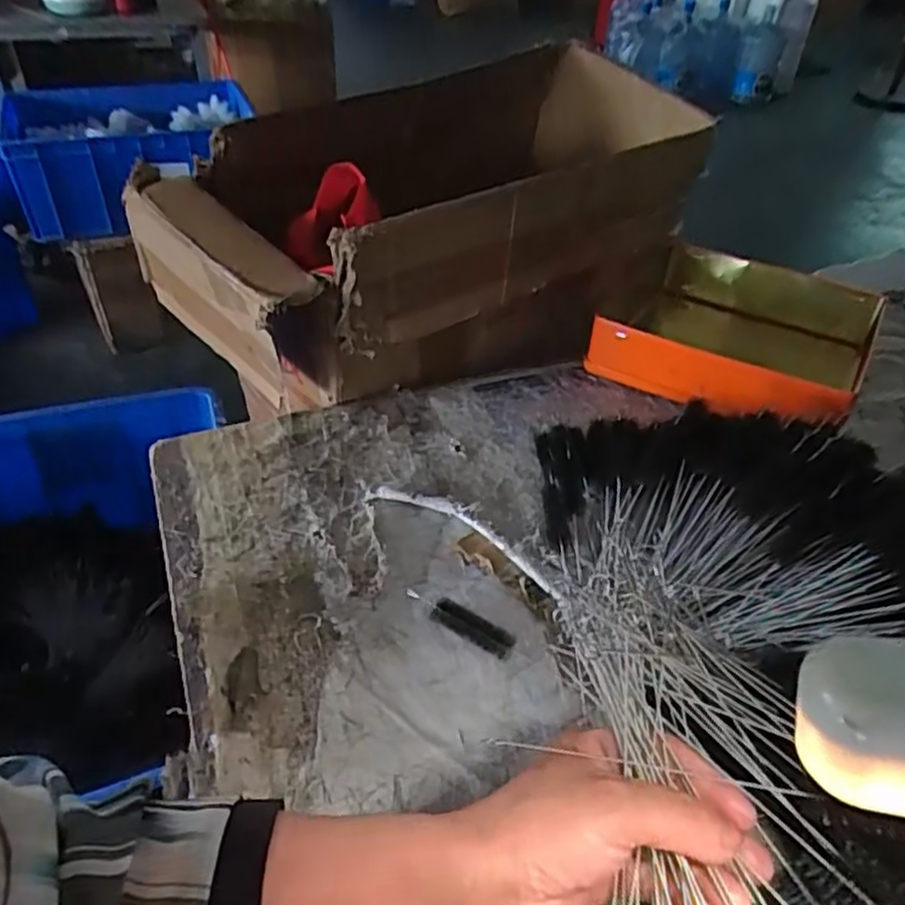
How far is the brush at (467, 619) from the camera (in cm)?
49.4
